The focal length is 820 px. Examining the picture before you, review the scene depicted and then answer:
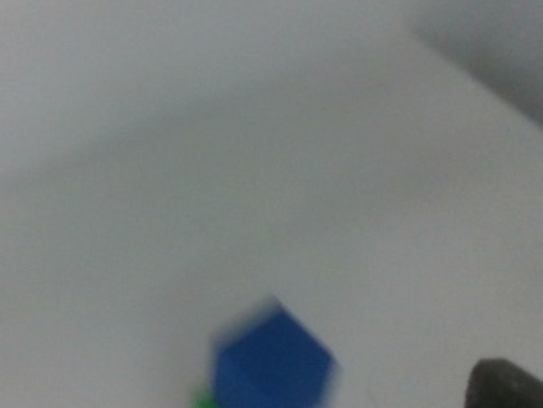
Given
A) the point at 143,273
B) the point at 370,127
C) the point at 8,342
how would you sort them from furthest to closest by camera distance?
the point at 370,127
the point at 143,273
the point at 8,342

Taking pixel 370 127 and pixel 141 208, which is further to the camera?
pixel 370 127

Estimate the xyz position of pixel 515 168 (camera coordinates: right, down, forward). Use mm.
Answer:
(237, -34, 835)

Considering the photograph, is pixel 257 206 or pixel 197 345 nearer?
pixel 197 345

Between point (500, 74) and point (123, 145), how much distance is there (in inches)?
20.22

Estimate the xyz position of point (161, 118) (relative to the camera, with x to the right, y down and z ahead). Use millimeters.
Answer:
(-111, -87, 821)

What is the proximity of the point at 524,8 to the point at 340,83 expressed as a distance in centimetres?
25.4

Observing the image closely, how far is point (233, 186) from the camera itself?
786 mm

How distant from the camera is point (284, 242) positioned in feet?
2.42

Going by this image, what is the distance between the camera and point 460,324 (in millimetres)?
687

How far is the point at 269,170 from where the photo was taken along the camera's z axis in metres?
0.81

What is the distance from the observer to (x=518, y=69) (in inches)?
40.97

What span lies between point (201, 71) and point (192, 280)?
0.760ft

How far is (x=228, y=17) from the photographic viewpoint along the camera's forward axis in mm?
795

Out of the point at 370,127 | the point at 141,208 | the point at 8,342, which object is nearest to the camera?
the point at 8,342

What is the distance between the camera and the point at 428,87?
0.92 meters

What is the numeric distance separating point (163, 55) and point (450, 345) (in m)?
0.37

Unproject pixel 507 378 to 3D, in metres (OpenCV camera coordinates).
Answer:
(0.031, 0.023, 0.111)

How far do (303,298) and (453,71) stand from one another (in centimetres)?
38.3

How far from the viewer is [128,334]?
0.65 m

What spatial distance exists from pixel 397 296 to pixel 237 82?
297 mm

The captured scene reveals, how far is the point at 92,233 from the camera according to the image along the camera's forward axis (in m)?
0.73

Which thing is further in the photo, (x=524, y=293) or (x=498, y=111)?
(x=498, y=111)
